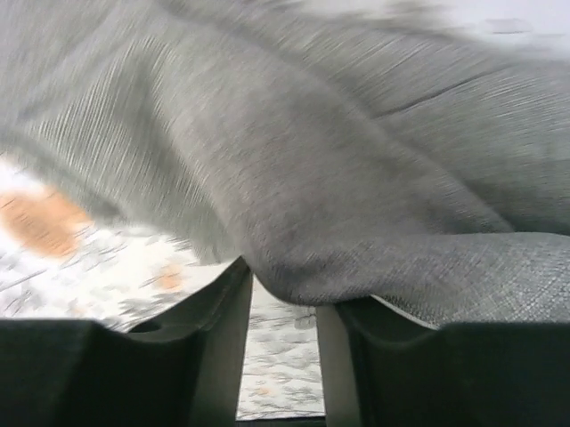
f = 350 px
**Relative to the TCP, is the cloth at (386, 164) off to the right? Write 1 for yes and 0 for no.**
1

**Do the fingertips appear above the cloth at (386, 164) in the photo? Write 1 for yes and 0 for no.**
0.

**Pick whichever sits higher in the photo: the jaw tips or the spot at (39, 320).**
The jaw tips.

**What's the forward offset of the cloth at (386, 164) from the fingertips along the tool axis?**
Approximately 0.021 m.

